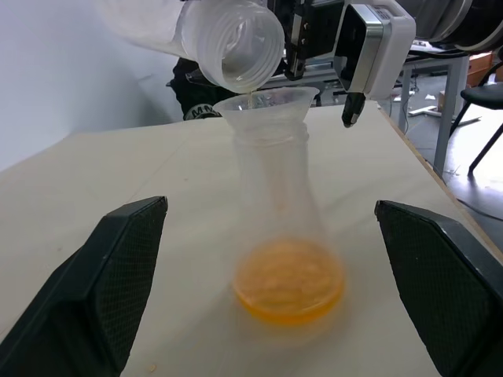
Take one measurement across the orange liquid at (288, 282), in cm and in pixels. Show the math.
Real size ≈ 8.4 cm
Edges: (233, 282), (343, 282)
Size in the image = 343 - 233 = 110 px
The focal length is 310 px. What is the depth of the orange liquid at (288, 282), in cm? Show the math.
Depth = focal length · real size / size in the image = 310 · 8.4 / 110 = 23.7 cm
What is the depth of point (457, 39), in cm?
26.6
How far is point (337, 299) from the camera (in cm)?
21.4
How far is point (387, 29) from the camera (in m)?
0.159
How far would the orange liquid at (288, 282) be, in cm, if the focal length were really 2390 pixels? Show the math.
Depth = focal length · real size / size in the image = 2390 · 8.4 / 110 = 182.5 cm
